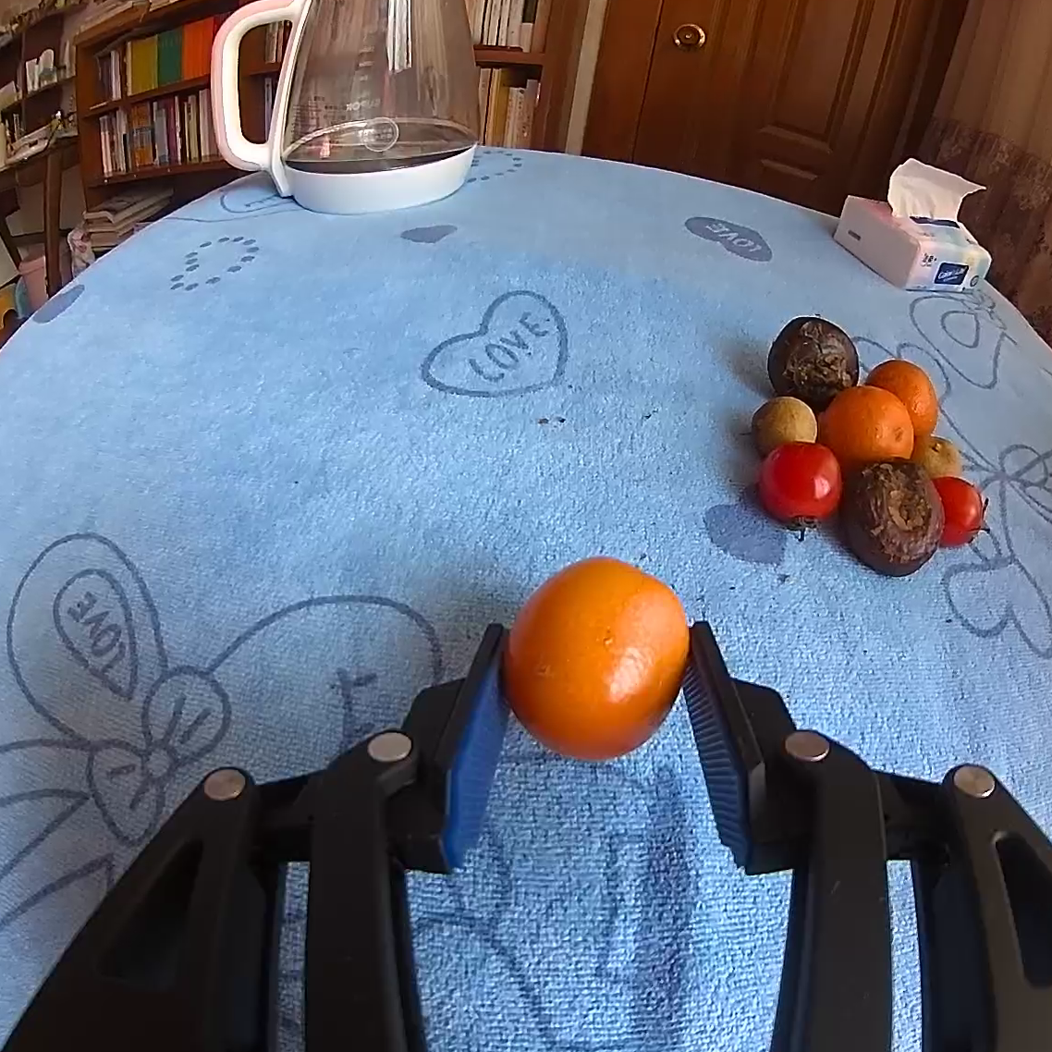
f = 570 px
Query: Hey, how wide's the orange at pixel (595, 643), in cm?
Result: 3.4 centimetres
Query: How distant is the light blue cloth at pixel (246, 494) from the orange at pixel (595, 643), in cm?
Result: Roughly 13.1 centimetres.
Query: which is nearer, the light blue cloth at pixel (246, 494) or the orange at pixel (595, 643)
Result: Going with the orange.
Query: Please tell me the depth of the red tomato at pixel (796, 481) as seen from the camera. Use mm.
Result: Approximately 180 millimetres.
